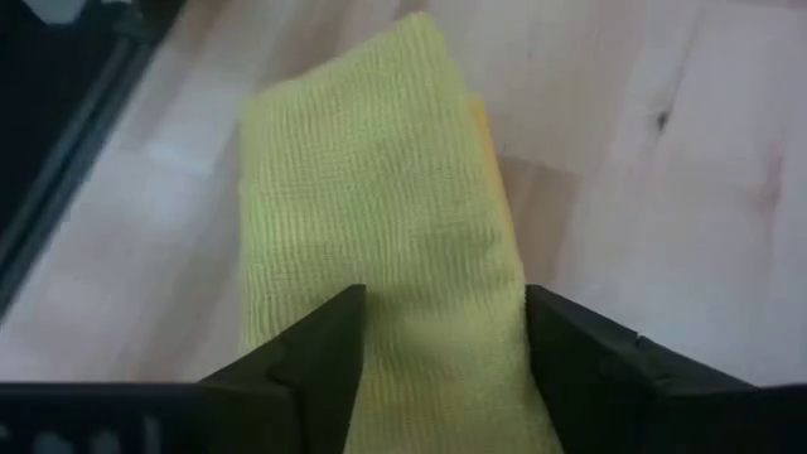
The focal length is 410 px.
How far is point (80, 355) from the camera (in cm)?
14.3
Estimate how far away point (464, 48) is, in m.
0.147
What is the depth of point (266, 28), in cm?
16.8
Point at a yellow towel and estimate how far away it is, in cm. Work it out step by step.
Position in the image: (373, 208)
Endpoints: (243, 284), (511, 228)
Apparent span = sqrt((511 - 243)^2 + (284 - 228)^2) = 274 px
Real span: about 7.5 cm
Distance = focal length * real span / apparent span = 410 * 7.5 / 274 = 11.2 cm
